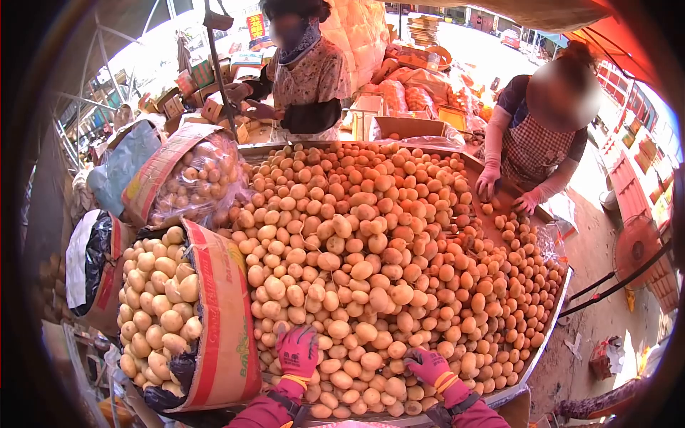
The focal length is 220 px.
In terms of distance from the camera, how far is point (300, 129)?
75.1cm

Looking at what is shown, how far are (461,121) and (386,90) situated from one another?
89.1 cm

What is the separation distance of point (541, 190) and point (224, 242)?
1130 millimetres

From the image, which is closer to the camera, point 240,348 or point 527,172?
point 240,348

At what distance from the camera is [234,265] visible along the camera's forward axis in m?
0.438

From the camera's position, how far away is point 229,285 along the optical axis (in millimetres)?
382

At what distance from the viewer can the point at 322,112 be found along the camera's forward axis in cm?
69.0

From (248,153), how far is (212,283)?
751 millimetres

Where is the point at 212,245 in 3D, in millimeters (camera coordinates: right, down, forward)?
(-296, 54, 383)

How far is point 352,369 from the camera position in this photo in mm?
431

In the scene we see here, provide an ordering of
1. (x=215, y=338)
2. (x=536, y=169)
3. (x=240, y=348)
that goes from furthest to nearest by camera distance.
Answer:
(x=536, y=169), (x=240, y=348), (x=215, y=338)

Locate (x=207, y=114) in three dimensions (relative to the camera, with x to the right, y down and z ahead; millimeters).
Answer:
(-1789, -1273, 1997)

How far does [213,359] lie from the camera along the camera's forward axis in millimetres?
248

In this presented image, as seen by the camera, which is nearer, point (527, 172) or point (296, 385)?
point (296, 385)

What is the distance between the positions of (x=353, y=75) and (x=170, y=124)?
2359 mm

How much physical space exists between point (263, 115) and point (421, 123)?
30.40 inches

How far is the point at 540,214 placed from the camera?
692 millimetres

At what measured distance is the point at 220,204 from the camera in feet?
1.951

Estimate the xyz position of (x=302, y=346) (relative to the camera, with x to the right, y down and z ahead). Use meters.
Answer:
(-0.113, 0.275, 0.405)

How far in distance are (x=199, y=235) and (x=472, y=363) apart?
69.3 centimetres

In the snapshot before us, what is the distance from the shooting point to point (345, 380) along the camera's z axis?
41.1cm

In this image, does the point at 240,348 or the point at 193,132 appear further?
the point at 193,132

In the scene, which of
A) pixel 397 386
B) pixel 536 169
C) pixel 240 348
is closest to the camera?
pixel 240 348
